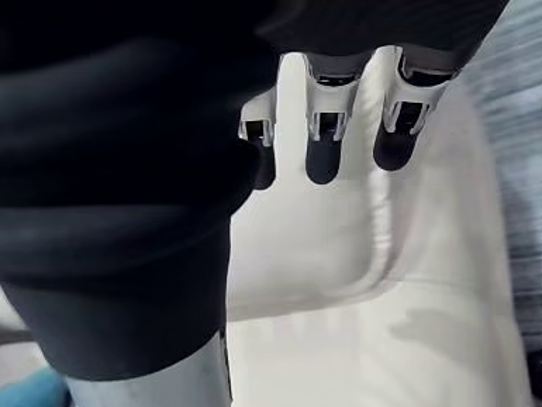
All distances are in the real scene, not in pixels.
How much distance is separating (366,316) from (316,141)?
0.159 meters

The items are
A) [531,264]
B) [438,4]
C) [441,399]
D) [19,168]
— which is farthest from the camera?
[531,264]

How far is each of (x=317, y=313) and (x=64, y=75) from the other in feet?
0.942

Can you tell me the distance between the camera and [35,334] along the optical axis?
0.196 feet

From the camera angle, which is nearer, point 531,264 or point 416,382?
point 416,382

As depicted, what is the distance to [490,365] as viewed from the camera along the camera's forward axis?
0.277 metres

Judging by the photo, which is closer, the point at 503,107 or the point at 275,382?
the point at 275,382

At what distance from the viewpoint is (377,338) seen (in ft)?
0.929

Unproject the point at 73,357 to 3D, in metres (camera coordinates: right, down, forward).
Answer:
(-0.028, 0.022, 0.058)

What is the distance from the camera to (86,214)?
0.051m

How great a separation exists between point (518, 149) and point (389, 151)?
0.555 meters

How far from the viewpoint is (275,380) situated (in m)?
0.314

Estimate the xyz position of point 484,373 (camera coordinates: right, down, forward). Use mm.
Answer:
(141, 112, 272)

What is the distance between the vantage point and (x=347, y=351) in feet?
0.947

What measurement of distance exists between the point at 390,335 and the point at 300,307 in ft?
0.232

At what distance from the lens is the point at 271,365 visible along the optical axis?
32.0cm

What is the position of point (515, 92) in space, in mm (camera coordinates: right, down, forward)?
(356, -158, 660)

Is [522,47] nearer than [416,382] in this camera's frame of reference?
No

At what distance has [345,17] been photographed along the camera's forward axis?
69mm

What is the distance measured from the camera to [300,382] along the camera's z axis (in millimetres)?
301

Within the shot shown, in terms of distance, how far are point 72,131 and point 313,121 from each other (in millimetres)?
135

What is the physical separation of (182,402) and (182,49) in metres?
0.050

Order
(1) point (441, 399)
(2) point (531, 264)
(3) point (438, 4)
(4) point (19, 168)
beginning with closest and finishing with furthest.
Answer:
(4) point (19, 168) < (3) point (438, 4) < (1) point (441, 399) < (2) point (531, 264)
